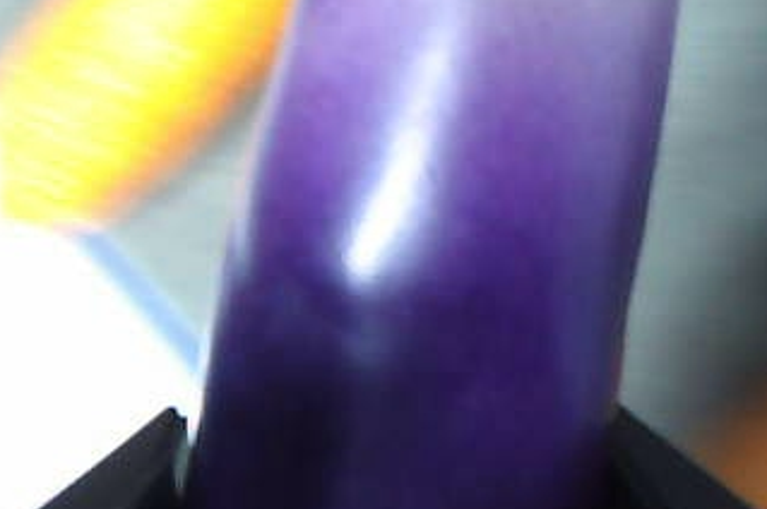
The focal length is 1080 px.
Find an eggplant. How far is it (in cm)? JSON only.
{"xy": [443, 327], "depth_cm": 8.0}
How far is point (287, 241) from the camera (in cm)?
8.3
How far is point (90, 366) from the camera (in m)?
0.295
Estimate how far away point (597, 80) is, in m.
0.084
